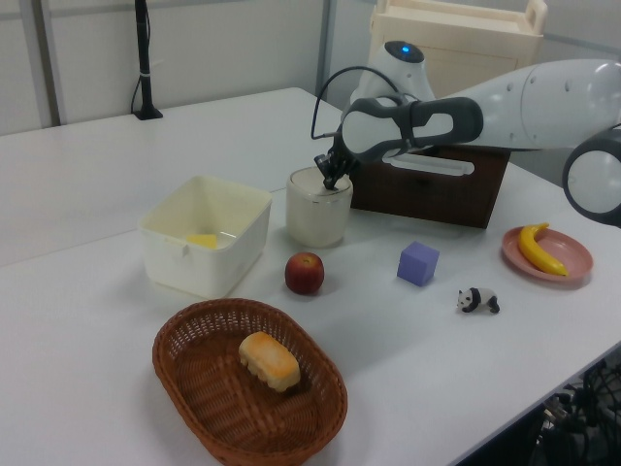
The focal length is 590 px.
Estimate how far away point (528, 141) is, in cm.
76.5
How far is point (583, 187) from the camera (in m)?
0.64
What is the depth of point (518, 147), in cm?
78.7
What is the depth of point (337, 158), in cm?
114.4
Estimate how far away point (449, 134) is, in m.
0.81
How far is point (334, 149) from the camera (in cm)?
113.1
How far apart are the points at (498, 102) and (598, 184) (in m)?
0.20
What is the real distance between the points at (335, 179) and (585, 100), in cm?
59.7
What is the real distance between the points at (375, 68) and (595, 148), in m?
0.44
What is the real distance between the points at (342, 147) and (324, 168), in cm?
6.3
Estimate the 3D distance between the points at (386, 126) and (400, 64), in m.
0.13
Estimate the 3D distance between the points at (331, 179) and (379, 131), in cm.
33.4
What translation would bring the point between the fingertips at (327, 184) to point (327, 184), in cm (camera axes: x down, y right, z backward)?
0.1, 0.0, 1.6
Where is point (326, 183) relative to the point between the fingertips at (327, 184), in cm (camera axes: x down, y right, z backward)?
-0.2, -0.3, 2.3
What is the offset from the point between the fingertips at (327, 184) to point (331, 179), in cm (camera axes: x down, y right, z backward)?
-1.0, 0.7, 3.0
